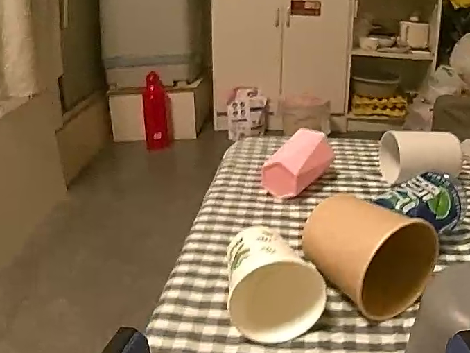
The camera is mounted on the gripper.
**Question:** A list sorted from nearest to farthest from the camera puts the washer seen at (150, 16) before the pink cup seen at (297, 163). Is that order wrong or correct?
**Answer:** Wrong

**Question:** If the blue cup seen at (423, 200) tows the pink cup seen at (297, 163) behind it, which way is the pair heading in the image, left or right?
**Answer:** Right

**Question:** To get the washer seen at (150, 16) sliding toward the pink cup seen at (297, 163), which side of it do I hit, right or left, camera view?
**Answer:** Left

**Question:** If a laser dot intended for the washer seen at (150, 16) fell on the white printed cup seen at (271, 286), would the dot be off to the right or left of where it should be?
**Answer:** Right

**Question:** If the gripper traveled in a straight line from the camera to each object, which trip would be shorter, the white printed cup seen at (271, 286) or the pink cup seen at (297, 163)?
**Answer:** The white printed cup

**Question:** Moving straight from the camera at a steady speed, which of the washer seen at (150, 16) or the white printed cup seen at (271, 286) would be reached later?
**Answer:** The washer

